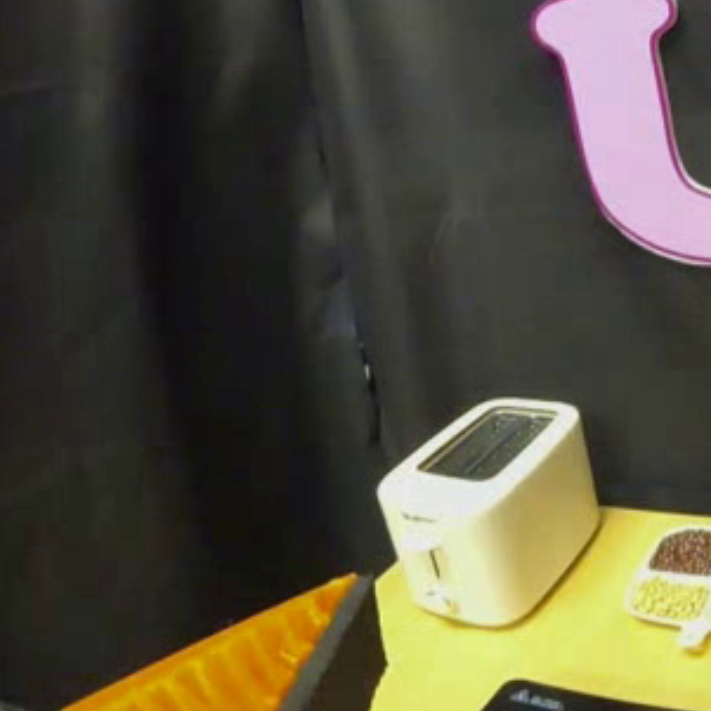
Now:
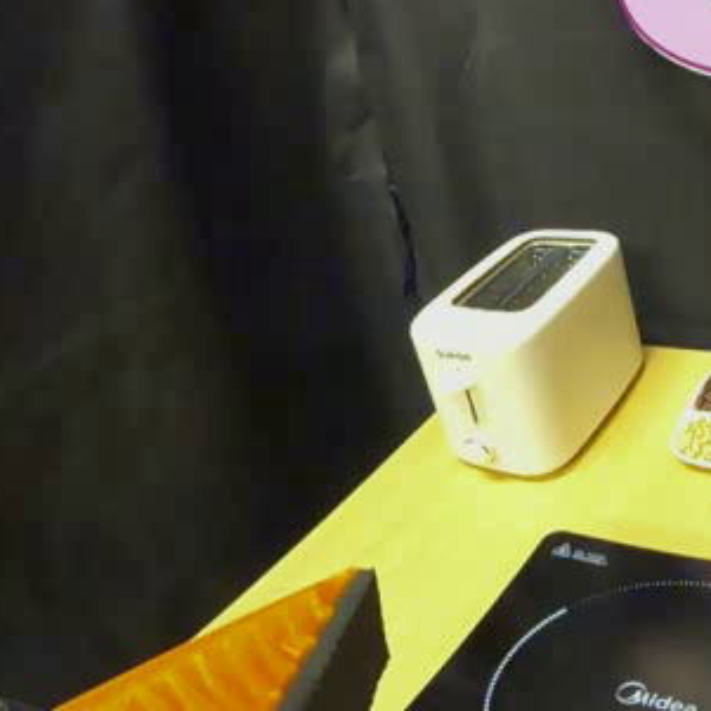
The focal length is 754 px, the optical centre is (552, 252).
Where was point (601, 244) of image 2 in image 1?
[562, 415]
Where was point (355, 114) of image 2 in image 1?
[328, 272]
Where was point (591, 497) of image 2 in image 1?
[548, 648]
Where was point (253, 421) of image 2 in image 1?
[217, 560]
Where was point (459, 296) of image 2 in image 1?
[424, 462]
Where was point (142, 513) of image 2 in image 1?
[107, 640]
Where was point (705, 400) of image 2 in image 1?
[658, 561]
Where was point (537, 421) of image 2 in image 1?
[497, 577]
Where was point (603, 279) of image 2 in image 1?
[564, 448]
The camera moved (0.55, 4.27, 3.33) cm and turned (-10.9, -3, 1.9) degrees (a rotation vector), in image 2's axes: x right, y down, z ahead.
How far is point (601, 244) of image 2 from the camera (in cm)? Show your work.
Same point in image 1: (562, 415)
Lens distortion: too large to triangulate
Estimated depth ≈ 69.2 cm
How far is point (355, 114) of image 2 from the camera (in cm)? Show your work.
Same point in image 1: (328, 272)
Lens distortion: too large to triangulate
Estimated depth ≈ 83.8 cm
